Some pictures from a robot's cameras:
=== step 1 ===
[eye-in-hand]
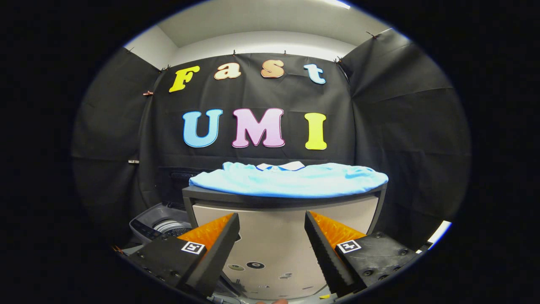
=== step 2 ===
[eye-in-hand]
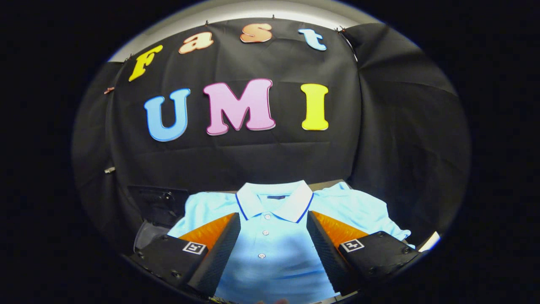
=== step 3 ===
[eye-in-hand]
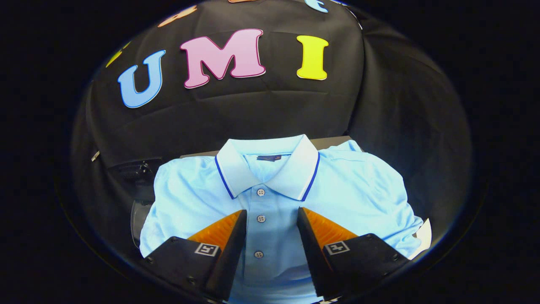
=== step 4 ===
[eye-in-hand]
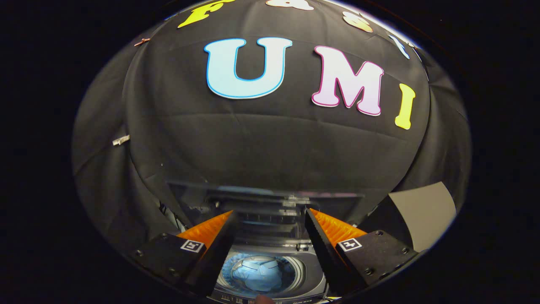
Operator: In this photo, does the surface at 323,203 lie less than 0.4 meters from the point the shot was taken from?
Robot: Yes.
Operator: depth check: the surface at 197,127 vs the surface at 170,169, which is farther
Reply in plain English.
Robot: The more distant is the surface at 170,169.
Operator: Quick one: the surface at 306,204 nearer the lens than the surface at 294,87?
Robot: Yes.
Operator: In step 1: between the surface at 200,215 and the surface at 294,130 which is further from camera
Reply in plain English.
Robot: That's the surface at 294,130.
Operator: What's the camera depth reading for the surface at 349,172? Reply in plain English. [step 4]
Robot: It's 0.637 meters away.
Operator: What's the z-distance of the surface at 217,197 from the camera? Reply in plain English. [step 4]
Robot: Estimated at 0.207 meters.
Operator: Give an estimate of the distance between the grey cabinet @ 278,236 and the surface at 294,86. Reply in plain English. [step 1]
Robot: I'd say 1.108 meters.
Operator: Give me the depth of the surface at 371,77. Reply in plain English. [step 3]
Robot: Its depth is about 0.484 meters.
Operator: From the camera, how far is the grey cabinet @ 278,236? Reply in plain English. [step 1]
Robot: Approximately 0.228 meters.
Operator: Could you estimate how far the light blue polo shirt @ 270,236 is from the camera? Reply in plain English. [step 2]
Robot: Around 0.180 meters.
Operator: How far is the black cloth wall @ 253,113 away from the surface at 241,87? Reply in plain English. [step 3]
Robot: It's about 0.164 meters.
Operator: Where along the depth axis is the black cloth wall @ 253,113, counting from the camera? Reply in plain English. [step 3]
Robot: Depth: 0.624 meters.
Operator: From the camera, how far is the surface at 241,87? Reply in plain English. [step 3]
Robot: Maybe 0.517 meters.
